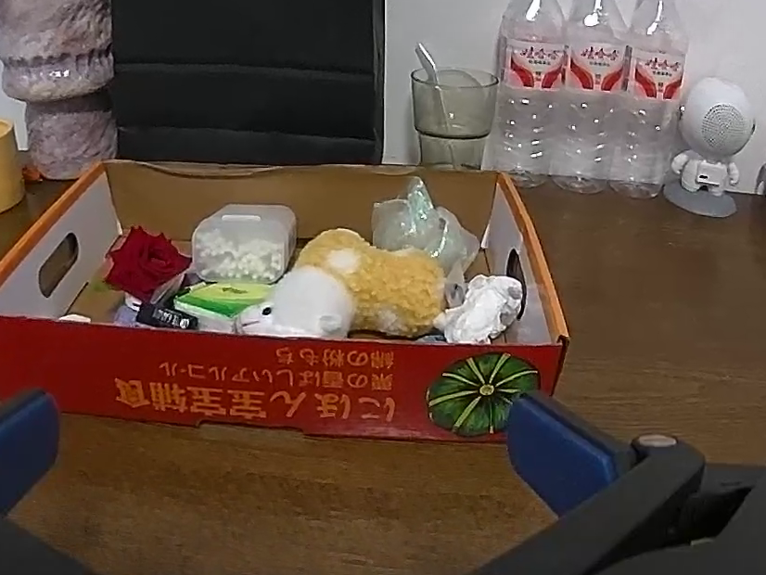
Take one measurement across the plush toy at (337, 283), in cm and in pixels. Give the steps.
Real size ≈ 10.4 cm
Edges: (277, 283), (443, 283)
Size in pixels = 443 - 277 = 166 px
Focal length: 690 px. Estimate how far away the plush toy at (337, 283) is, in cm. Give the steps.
Depth = focal length × real size / size in pixels = 690 × 10.4 / 166 = 43.2 cm
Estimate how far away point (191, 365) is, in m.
0.353
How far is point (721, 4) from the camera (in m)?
0.582
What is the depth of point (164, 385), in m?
0.363
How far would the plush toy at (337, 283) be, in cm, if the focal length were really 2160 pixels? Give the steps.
Depth = focal length × real size / size in pixels = 2160 × 10.4 / 166 = 135.3 cm
